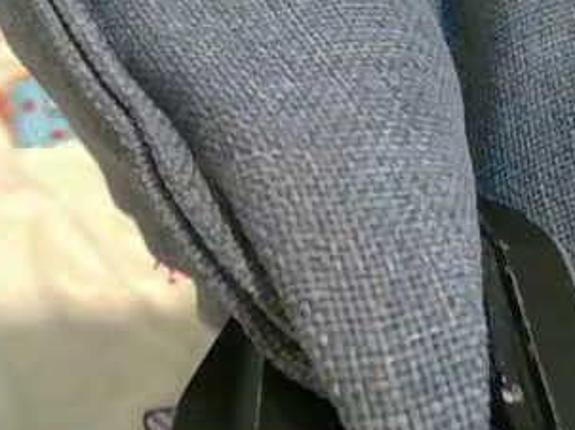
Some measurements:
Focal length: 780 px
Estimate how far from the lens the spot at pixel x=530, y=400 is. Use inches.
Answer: 2.5
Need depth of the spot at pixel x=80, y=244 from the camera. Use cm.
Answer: 57.3
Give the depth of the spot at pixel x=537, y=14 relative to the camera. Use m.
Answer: 0.106
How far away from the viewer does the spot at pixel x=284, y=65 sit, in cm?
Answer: 7.8
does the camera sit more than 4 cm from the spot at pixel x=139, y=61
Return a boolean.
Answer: True
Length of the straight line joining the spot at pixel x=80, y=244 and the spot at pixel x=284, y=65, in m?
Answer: 0.518
